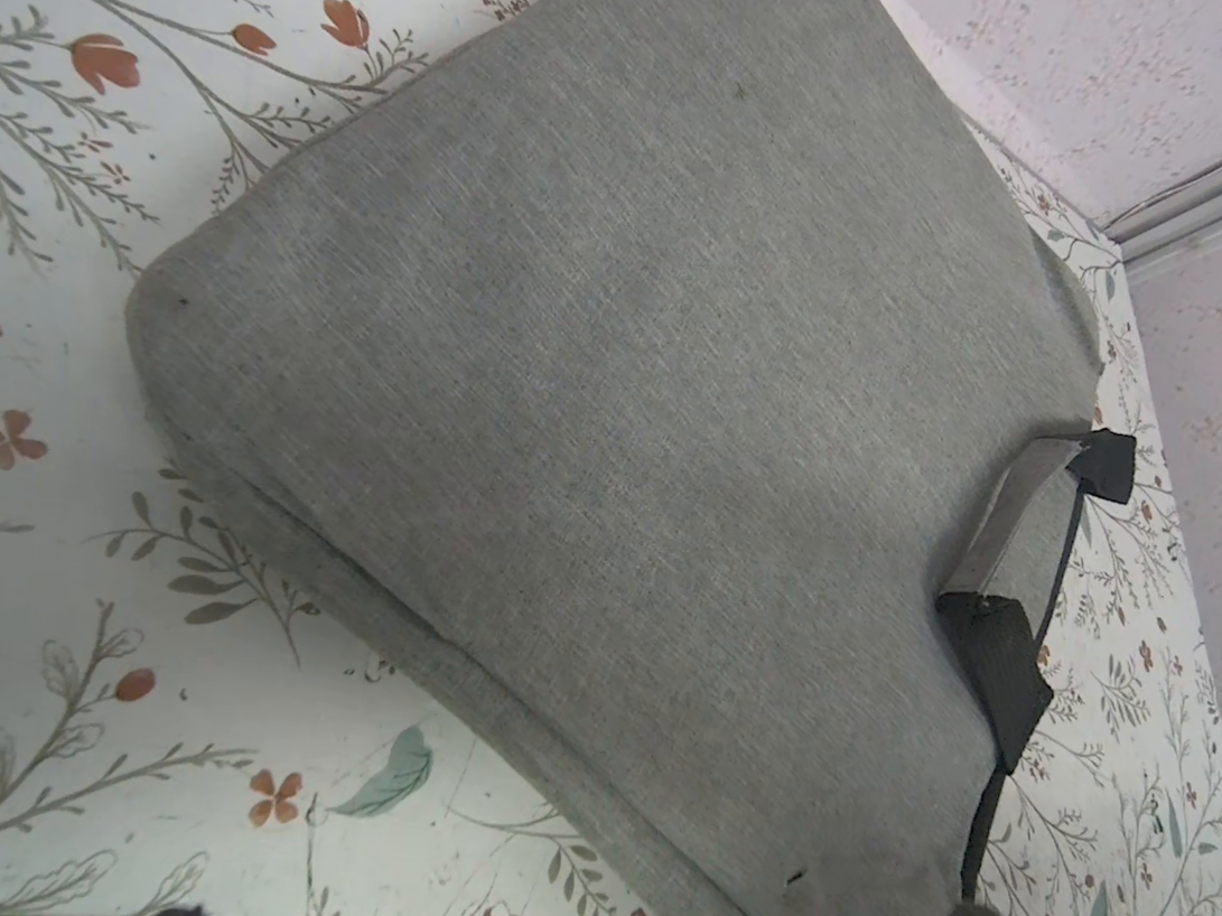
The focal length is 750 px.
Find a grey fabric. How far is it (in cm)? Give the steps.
Pixel: (611, 361)
Endpoints: (427, 75), (960, 858)
Span in the image = sqrt((960 - 427)^2 + (858 - 75)^2) = 947 px
Real span ≈ 26.6 cm
Depth = focal length * real span / span in the image = 750 * 26.6 / 947 = 21.1 cm
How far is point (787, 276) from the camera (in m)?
0.25
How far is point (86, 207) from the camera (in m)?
0.17
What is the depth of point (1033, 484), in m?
0.30
